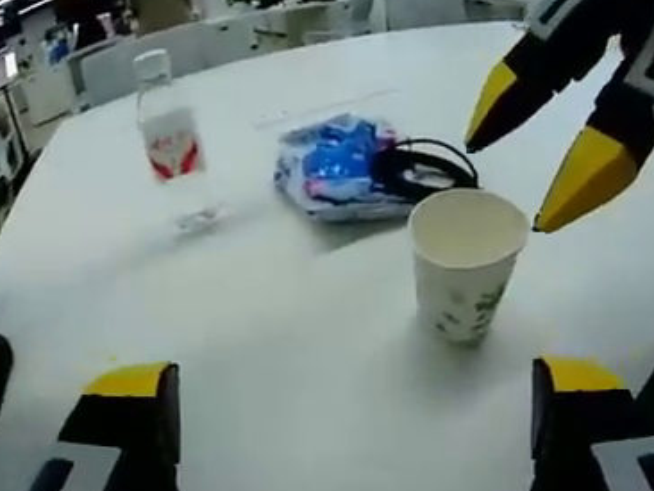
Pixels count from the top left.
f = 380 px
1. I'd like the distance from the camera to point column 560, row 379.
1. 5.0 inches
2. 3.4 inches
2.
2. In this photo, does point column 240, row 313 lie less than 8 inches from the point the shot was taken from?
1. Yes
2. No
2.
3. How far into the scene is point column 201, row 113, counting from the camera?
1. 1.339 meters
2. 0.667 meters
2.
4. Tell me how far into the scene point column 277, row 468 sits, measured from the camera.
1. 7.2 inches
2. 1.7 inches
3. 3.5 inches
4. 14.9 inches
1.
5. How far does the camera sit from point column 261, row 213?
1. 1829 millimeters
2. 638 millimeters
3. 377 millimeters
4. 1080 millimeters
3.
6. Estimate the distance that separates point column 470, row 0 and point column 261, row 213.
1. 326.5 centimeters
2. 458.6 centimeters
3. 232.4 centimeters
3.
